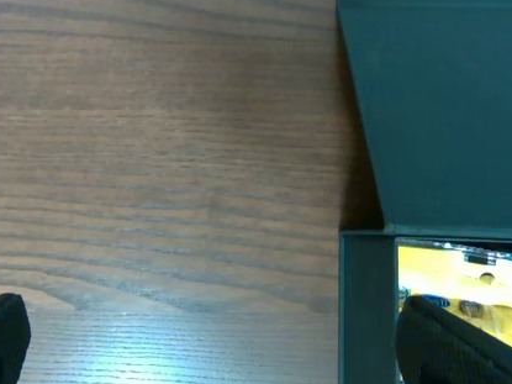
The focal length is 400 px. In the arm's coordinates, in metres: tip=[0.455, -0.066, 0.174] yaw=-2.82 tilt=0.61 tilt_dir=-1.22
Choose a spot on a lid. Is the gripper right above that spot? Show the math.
Lid: at (478, 112)
Spot straight below the gripper: (211, 264)
Offset right in the picture ~ 0.157 m
Offset up in the picture ~ 0.092 m
Picture right, in the arm's axes = (cos(yaw), sin(yaw)) = (cos(-2.82), sin(-2.82)) = (-0.949, -0.316)
Picture up, in the arm's axes = (-sin(yaw), cos(yaw)) = (0.316, -0.949)
Move = offset right * picture right + offset up * picture up = 0.157 * (-0.949, -0.316) + 0.092 * (0.316, -0.949) = (-0.120, -0.137) m
Goal = tip + move = (0.455, -0.066) + (-0.120, -0.137) = (0.335, -0.203) m
Length of the move = sqrt((-0.120)**2 + (-0.137)**2) = 0.182 m
Lined up (within 0.02 m)? 0.182 >= 0.02, so no
